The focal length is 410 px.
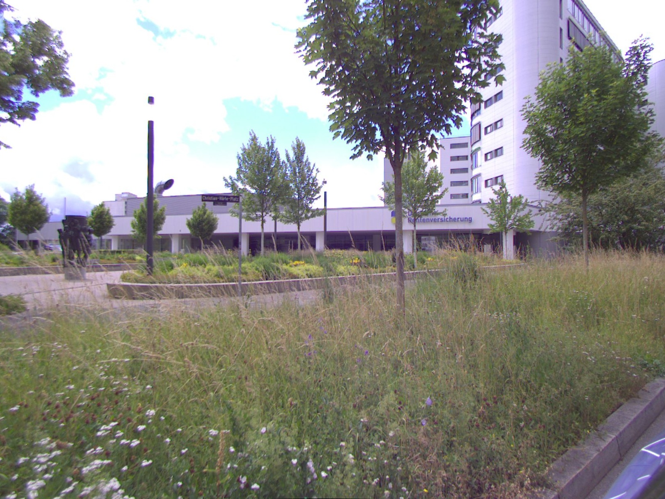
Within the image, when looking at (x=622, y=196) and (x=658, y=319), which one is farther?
(x=622, y=196)

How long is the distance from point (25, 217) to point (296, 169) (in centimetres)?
2172

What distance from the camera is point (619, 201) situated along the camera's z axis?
18164 mm

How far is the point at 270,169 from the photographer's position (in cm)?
2023

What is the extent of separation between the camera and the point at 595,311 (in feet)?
22.3

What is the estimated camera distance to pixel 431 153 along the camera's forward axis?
5849 mm

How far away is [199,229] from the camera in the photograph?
136ft

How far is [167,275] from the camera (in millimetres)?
12988

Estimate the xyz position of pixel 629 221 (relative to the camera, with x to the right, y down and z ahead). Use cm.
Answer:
(1261, -114, 1781)

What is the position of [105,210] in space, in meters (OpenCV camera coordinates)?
(-20.50, -3.39, 36.72)

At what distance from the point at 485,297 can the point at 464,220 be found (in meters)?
35.8

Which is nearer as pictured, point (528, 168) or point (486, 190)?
point (528, 168)

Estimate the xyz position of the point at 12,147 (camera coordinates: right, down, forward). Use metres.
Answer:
(-9.16, -2.80, 11.57)

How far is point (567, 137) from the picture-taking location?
38.0ft

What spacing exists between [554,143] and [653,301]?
7.00 meters

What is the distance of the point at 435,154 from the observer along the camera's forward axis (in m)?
5.91

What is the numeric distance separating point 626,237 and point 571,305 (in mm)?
14779

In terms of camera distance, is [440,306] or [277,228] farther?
[277,228]

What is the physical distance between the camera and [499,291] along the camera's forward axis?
7.57 m

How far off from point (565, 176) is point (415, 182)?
9.29m

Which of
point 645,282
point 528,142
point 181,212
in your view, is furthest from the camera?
point 181,212

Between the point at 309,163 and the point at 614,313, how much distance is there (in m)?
17.8

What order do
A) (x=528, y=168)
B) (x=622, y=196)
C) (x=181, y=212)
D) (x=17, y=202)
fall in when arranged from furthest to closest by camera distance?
(x=181, y=212) → (x=528, y=168) → (x=17, y=202) → (x=622, y=196)
